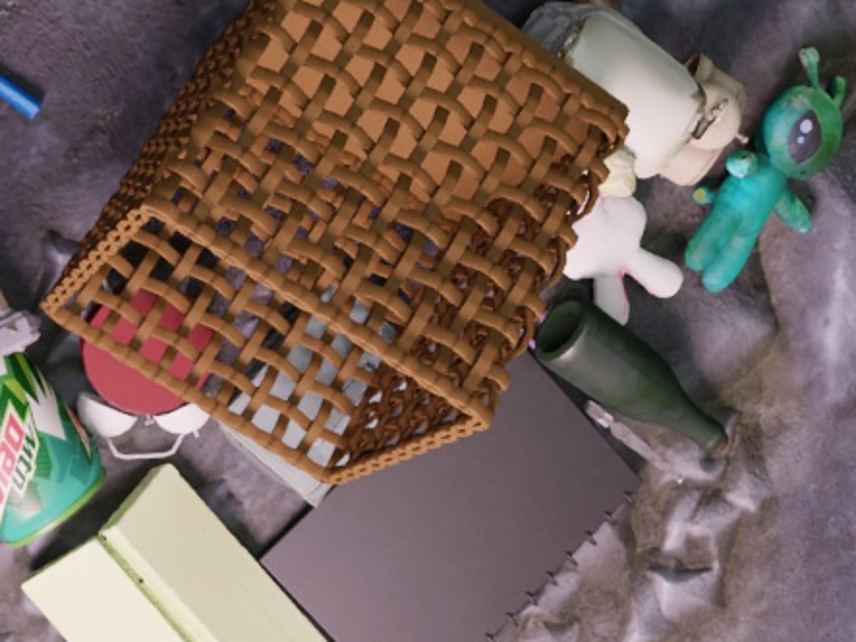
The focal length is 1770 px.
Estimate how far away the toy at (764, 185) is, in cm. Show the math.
Edge pixels: (845, 79), (696, 274)
Real span parallel to the image plane: about 18.1 cm
Span in the image = sqrt((845 - 696)^2 + (274 - 79)^2) = 245 px
Distance from the camera = focal length * real span / span in the image = 1770 * 18.1 / 245 = 130.8 cm
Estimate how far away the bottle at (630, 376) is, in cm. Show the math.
Edge pixels: (542, 319), (725, 444)
Real span parallel to the image plane: about 15.9 cm
Span in the image = sqrt((725 - 542)^2 + (444 - 319)^2) = 222 px
Distance from the camera = focal length * real span / span in the image = 1770 * 15.9 / 222 = 126.8 cm
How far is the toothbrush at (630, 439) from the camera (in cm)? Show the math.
Edge pixels: (584, 405), (675, 477)
Real span parallel to the image plane: about 7.9 cm
Span in the image = sqrt((675 - 584)^2 + (477 - 405)^2) = 116 px
Distance from the camera = focal length * real span / span in the image = 1770 * 7.9 / 116 = 120.5 cm
